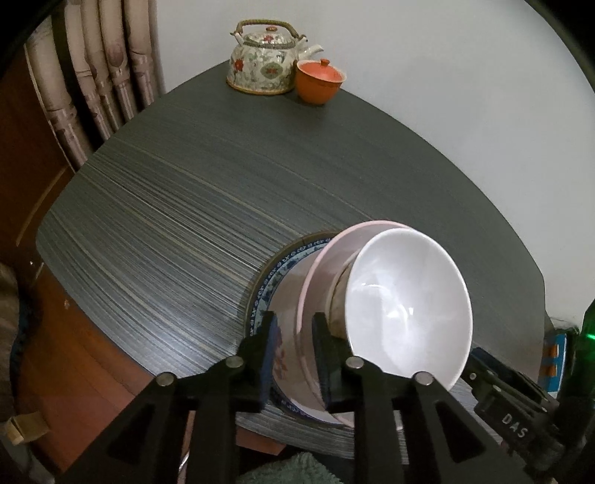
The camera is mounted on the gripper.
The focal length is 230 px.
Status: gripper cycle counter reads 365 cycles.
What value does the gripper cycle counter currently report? The gripper cycle counter reports 365 cycles.
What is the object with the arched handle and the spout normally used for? It is normally used for brewing and pouring tea.
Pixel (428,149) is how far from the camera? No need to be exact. 15 in.
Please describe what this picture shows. The picture shows a dark table holding a stack of dishes near a black gripper, with a patterned pot and a small orange lidded vessel towards the back.
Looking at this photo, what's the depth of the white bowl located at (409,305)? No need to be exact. 6 in.
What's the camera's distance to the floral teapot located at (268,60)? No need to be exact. 10 in.
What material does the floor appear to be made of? Reddish-brown wood
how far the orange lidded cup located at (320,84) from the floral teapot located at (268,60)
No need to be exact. 4 in.
